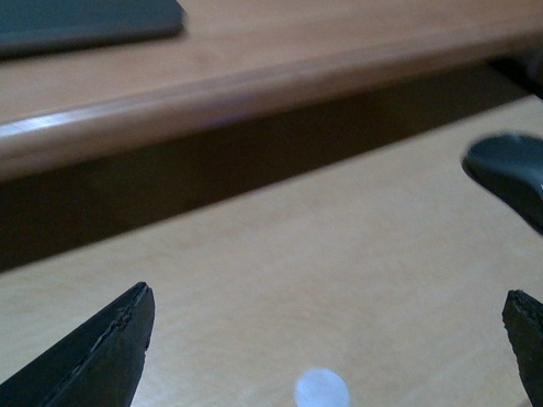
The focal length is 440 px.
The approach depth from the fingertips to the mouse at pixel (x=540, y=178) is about 6.6in.
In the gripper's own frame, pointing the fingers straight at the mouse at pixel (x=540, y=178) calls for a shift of 5.8in to the right and 1.9in down.
